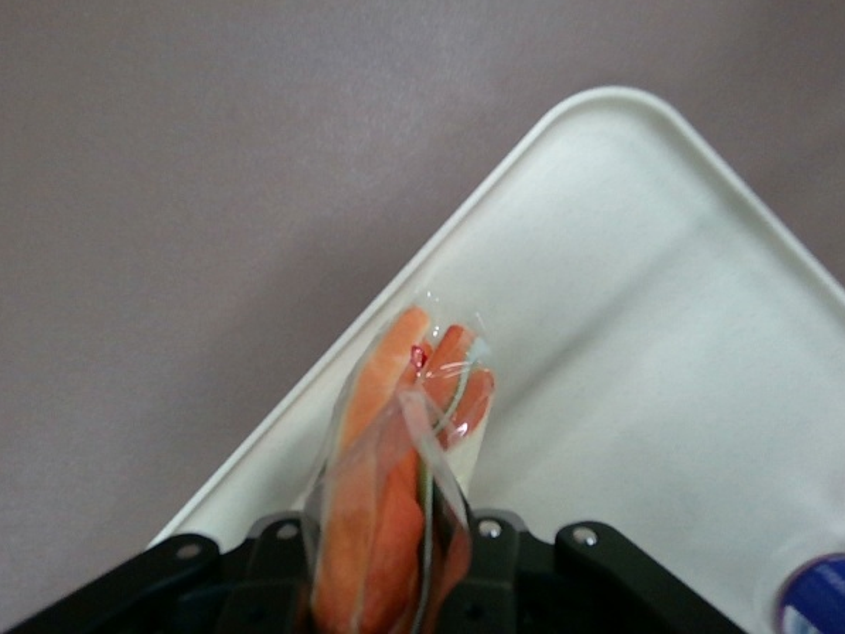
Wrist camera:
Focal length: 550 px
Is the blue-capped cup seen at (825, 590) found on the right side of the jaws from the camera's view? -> Yes.
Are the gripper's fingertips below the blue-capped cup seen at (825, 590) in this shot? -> No.
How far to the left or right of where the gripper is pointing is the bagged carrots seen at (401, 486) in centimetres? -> right: 0.4
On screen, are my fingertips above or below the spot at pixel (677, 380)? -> Below.
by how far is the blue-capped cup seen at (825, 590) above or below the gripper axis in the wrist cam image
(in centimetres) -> down: 7.2
